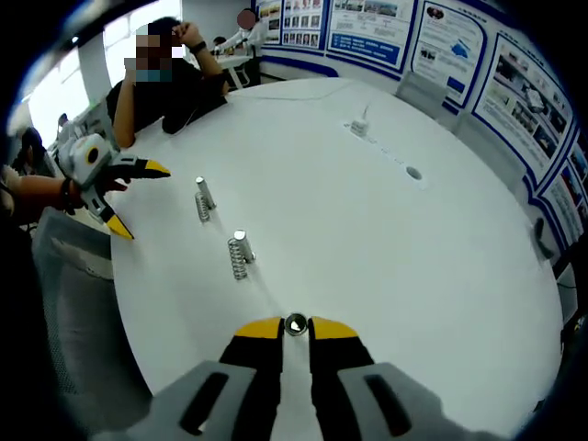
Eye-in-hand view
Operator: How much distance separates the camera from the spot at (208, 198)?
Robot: It's about 25.8 centimeters away.
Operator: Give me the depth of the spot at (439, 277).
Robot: The camera is 23.0 centimeters from the spot at (439, 277).
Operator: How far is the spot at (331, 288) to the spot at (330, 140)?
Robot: I'd say 32.1 centimeters.
